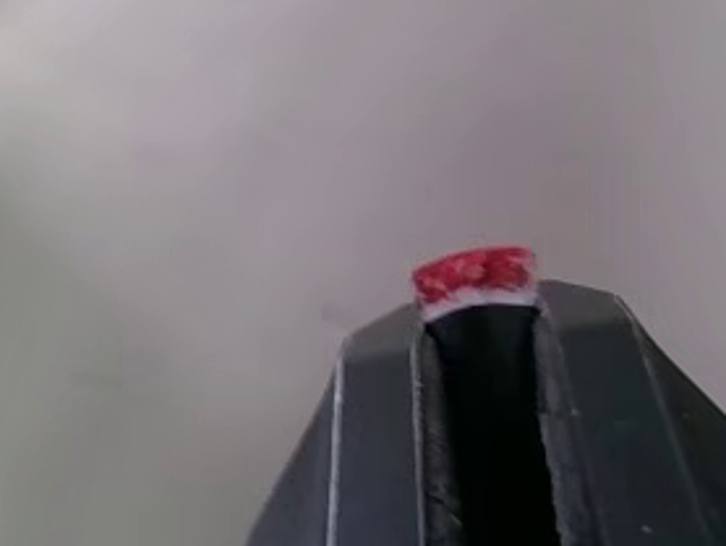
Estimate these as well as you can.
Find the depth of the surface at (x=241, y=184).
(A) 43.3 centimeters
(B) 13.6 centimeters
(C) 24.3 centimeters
(B) 13.6 centimeters

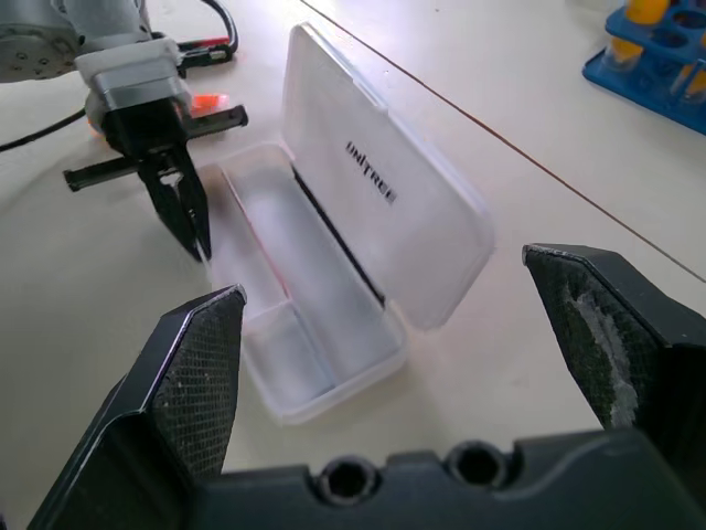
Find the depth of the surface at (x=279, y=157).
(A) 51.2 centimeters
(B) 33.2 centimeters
(B) 33.2 centimeters

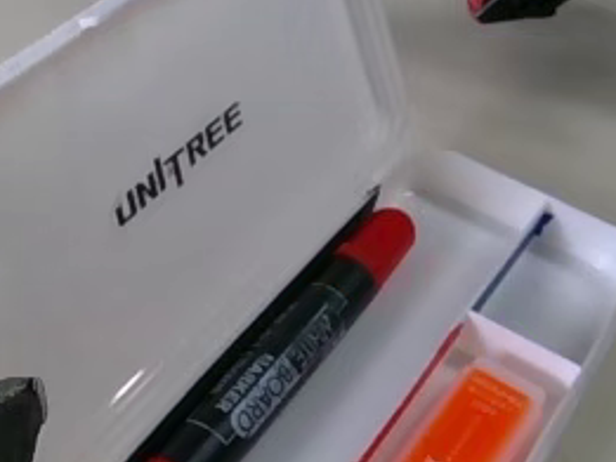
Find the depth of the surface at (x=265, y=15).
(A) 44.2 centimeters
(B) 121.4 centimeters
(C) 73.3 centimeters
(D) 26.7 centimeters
(D) 26.7 centimeters

